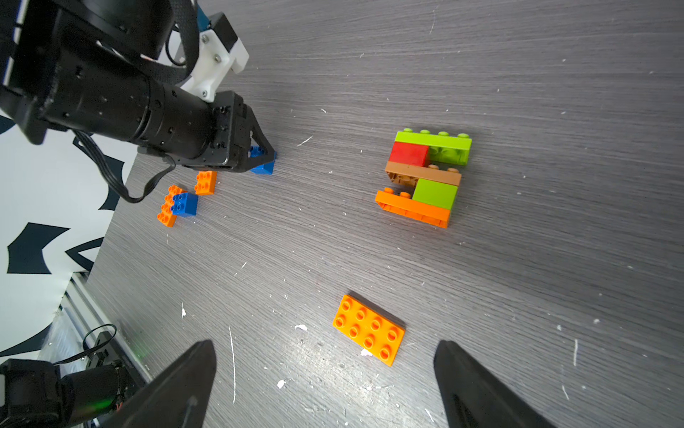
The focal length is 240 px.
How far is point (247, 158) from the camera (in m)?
0.254
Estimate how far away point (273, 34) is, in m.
0.403
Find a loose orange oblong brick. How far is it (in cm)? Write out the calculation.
Position in the image: (368, 330)
Opposite edges: (337, 311), (398, 348)
Span in pixels = √((398 - 337)² + (348 - 311)²) = 71 px
True span ≈ 6.4 cm
Distance from the camera = focal length × true span / span in pixels = 240 × 6.4 / 71 = 21.6 cm
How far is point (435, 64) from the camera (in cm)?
26.0
